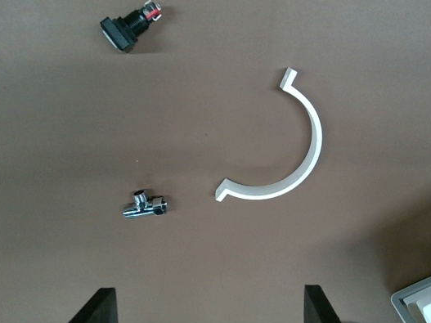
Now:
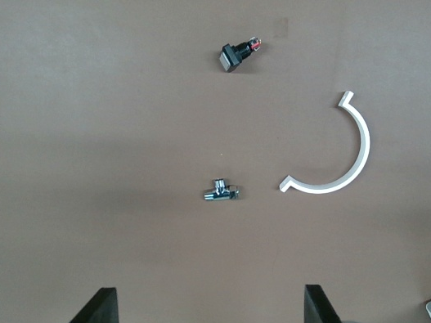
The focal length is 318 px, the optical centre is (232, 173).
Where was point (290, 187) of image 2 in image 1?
[228, 195]
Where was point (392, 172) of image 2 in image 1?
[351, 163]
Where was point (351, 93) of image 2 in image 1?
[293, 72]
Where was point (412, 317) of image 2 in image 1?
[376, 311]
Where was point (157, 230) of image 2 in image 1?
[76, 254]
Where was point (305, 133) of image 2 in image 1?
[240, 126]
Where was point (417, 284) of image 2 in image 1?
[382, 277]
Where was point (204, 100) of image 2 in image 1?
[99, 94]
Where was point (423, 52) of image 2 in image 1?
[388, 5]
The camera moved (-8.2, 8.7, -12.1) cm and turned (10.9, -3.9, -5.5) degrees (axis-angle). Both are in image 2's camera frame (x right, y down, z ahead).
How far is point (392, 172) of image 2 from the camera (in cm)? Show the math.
In image 1: (351, 163)
Lens distortion: small
Corrected for the turn = (351, 163) rotated by (-10.9, 3.9, 5.5) degrees = (376, 238)
Parallax in y = 238 − 172 = 66 px
Pixels from centre = 238 − 173 = 65 px
Depth = (focal length × move down − pixels from centre × move ahead) ÷ parallax = (318 × 8.7 − 65 × (-12.1)) ÷ 66 = (2766.6 − (-786.5)) ÷ 66 = 3553.1 ÷ 66 = 53.8 cm
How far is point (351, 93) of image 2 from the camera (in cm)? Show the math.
In image 1: (293, 72)
Lens distortion: small
Corrected for the turn = (293, 72) rotated by (-10.9, 3.9, 5.5) degrees = (319, 141)
Parallax in y = 141 − 93 = 48 px
Pixels from centre = 141 − 173 = -32 px
Depth = (focal length × move down − pixels from centre × move ahead) ÷ parallax = (318 × 8.7 − (-32) × (-12.1)) ÷ 48 = (2766.6 − 387.2) ÷ 48 = 2379.4 ÷ 48 = 49.6 cm
